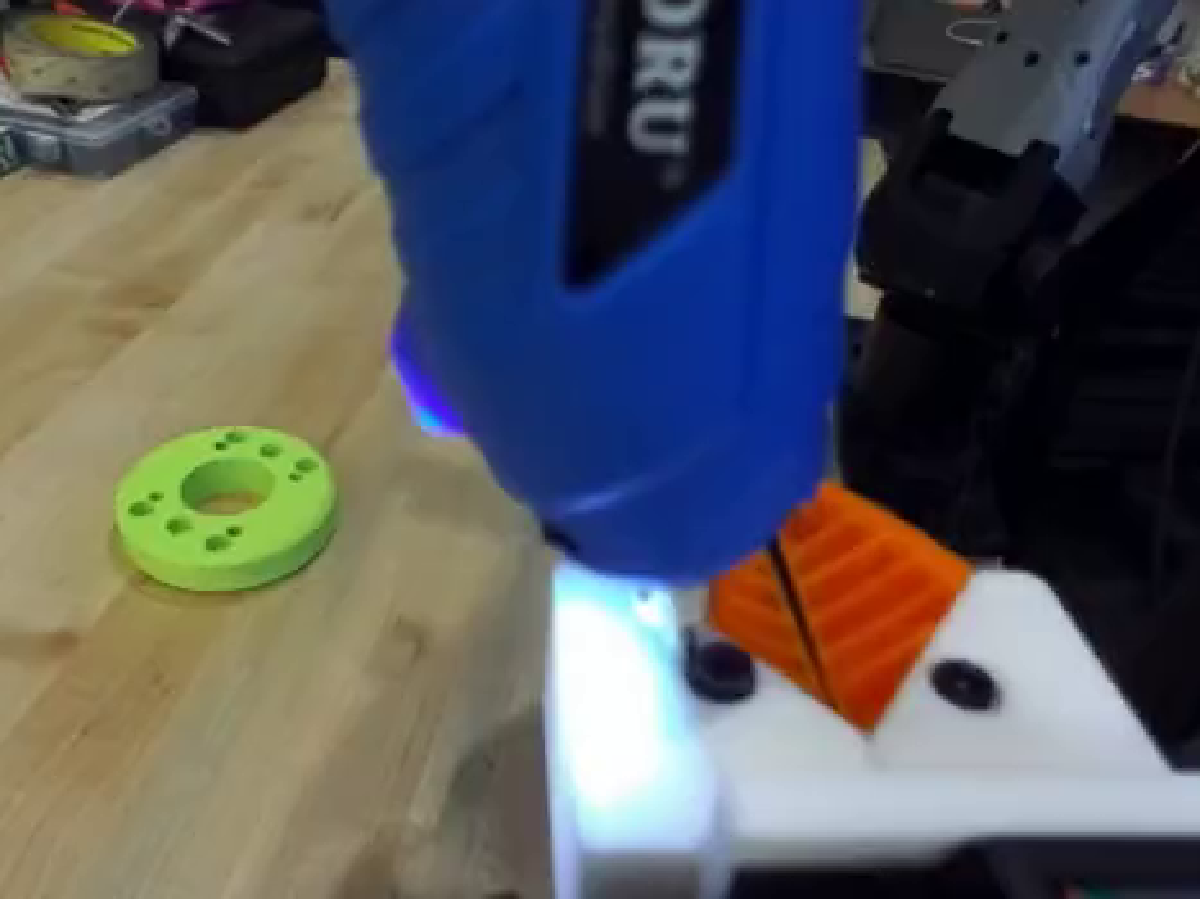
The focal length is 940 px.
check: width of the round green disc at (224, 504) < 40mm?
no
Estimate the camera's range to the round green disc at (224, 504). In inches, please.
I'd say 16.0in.
